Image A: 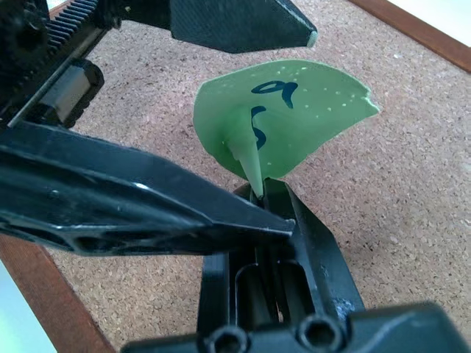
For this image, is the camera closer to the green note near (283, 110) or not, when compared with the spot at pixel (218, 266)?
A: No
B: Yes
A
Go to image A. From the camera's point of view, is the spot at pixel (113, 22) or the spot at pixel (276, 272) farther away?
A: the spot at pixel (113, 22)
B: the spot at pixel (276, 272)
A
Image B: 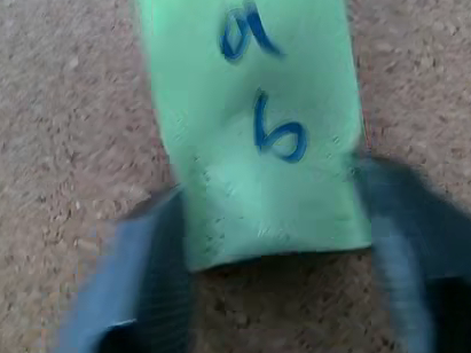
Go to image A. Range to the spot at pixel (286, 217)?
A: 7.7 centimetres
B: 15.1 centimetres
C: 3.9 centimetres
A
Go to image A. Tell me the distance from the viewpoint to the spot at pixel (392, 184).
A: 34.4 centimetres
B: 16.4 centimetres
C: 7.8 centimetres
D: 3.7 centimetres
B
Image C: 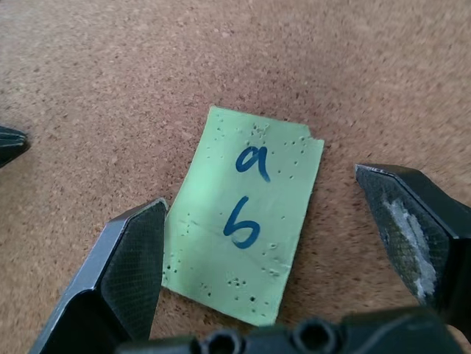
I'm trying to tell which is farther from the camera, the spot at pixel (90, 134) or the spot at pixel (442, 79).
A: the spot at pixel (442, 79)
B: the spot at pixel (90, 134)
B
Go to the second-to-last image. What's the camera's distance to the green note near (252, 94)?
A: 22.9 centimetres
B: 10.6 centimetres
B
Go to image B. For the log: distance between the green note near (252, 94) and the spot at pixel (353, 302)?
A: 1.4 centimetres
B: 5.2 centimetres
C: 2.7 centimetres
B
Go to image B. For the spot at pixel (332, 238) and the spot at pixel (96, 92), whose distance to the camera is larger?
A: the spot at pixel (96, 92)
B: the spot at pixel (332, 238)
A
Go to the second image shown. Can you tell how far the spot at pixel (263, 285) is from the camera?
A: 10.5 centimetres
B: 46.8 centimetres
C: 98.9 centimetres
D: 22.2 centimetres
A
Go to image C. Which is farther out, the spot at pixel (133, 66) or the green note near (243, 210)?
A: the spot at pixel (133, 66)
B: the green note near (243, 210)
A
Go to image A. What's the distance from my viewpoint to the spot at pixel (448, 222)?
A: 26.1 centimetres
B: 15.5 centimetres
B
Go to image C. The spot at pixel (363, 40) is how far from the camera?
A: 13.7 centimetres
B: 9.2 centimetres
A
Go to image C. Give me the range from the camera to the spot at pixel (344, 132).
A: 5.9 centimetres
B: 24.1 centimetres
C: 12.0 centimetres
C
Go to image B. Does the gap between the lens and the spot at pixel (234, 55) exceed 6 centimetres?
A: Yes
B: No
A
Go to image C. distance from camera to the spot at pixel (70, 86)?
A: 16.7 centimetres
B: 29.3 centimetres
A
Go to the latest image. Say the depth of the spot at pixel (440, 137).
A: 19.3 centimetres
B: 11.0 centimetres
B
